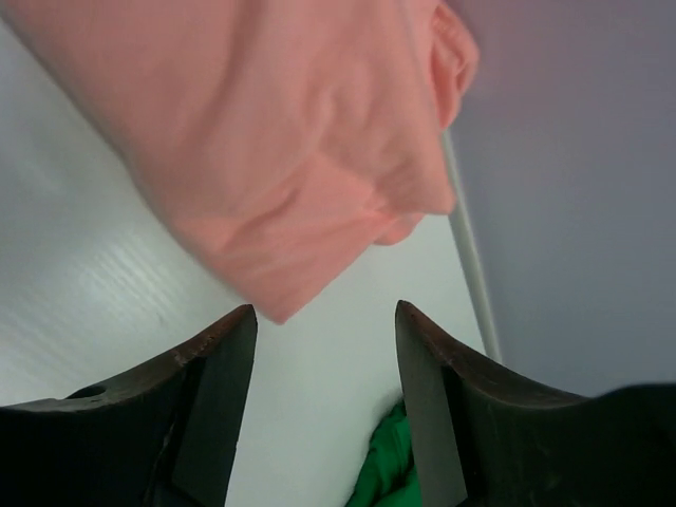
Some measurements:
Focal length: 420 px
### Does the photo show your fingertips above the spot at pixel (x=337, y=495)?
Yes.

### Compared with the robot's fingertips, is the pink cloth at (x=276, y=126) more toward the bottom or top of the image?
The pink cloth at (x=276, y=126) is closer to the top edge than the robot's fingertips.

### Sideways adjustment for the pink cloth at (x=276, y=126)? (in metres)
About 0.024 m to the left.

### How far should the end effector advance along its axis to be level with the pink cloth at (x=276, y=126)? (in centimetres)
9.3 cm in the pointing direction.

